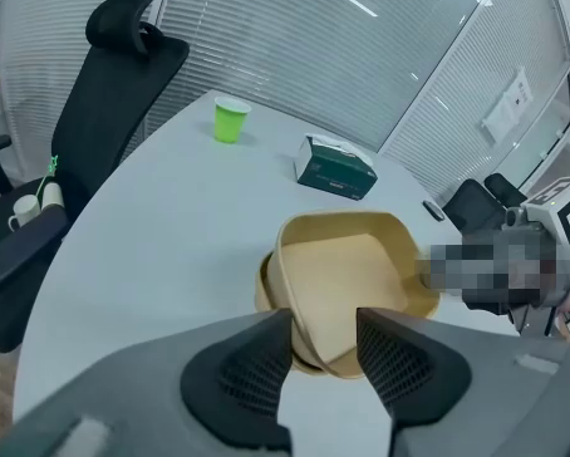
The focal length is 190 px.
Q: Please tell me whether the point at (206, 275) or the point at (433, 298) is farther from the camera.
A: point at (206, 275)
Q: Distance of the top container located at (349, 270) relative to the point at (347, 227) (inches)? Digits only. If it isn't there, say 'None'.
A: 1.5
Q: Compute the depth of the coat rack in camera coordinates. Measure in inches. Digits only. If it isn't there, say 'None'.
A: None
